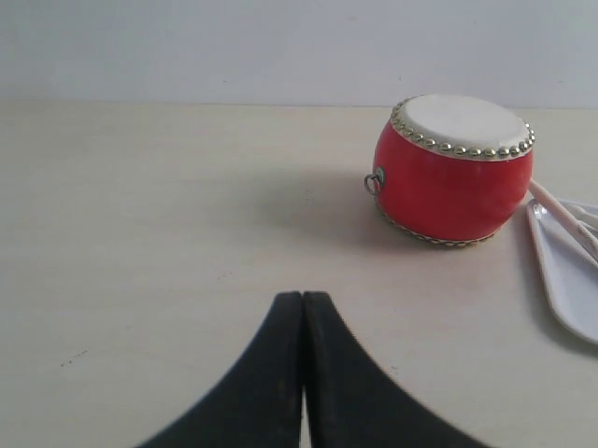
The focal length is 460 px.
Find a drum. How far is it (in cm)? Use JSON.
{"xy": [452, 173], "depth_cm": 37.5}
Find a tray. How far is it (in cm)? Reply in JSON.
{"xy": [570, 280], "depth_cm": 39.5}
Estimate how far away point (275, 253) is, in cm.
40.5
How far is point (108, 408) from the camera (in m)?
0.281
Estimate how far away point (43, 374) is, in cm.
29.7
